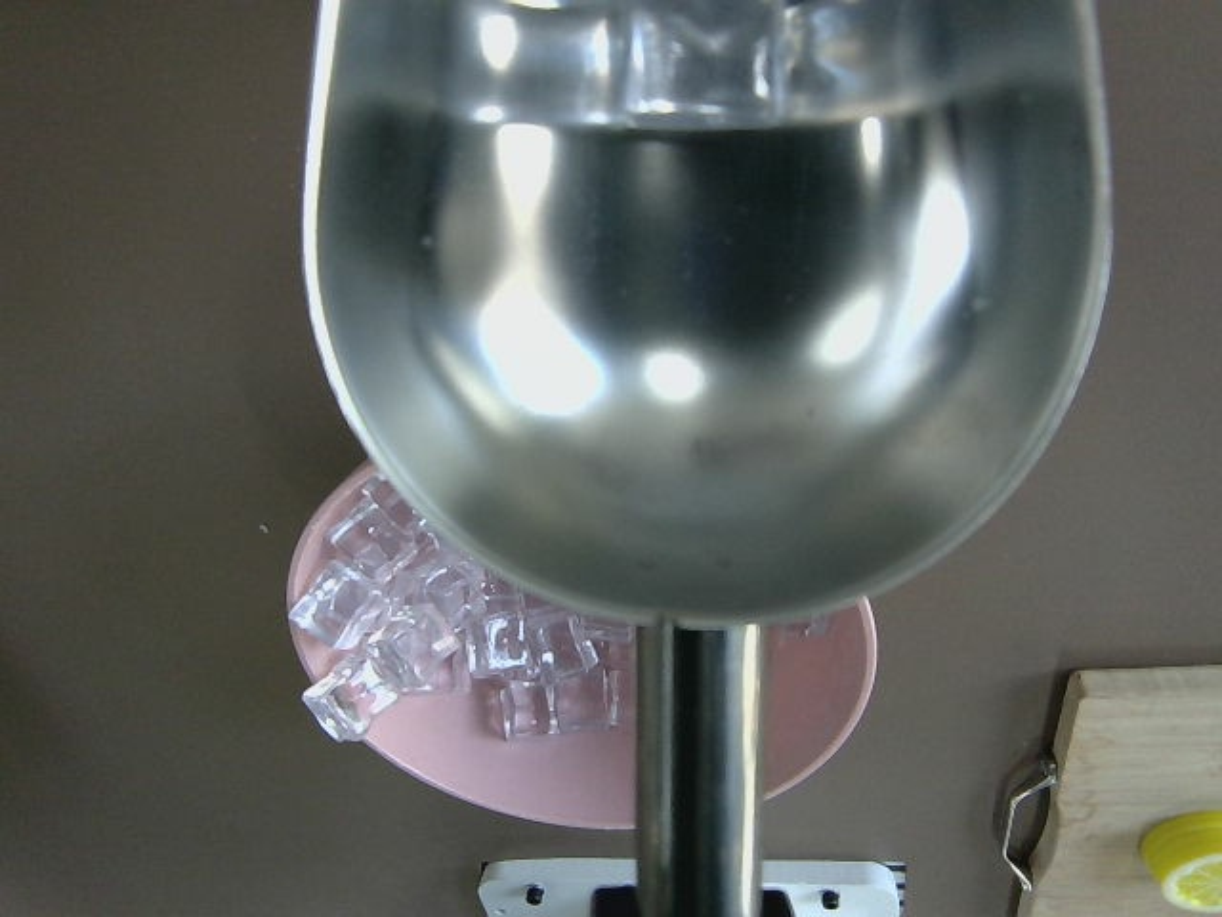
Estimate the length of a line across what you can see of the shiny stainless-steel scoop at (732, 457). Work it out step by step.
True size ≈ 7.3 cm
Edge pixels: (373, 457), (1035, 457)
Size in the image = 1035 - 373 = 662 px
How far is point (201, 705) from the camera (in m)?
0.496
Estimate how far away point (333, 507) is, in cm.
27.6
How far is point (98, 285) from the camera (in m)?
0.343
